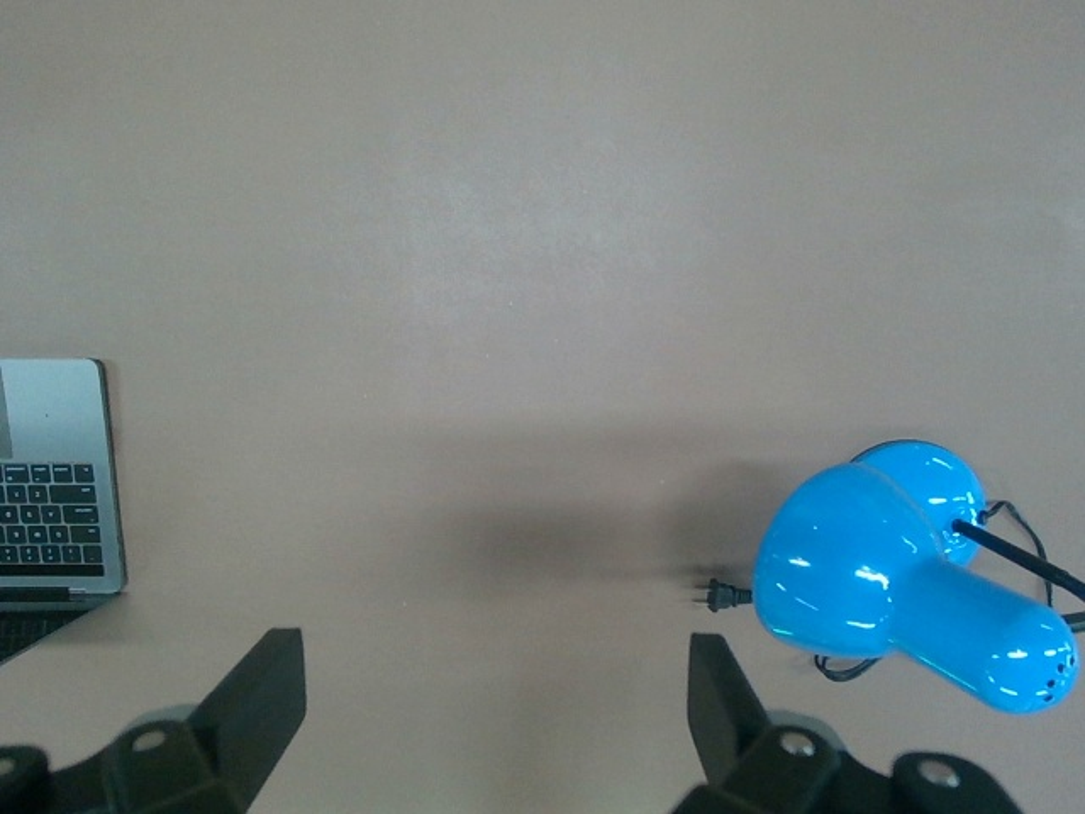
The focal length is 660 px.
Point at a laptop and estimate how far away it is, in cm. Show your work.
Position in the image: (61, 482)
Opposite edges: (62, 360), (62, 624)
Size in the image = 624 − 360 = 264 px
Actual size ≈ 22.5 cm
Distance from the camera = focal length × actual size ÷ size in the image = 660 × 22.5 ÷ 264 = 56.2 cm
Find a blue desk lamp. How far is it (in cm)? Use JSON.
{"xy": [914, 594], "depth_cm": 33.0}
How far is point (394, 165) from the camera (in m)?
0.54
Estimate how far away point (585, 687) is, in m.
0.61
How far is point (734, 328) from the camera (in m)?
0.56
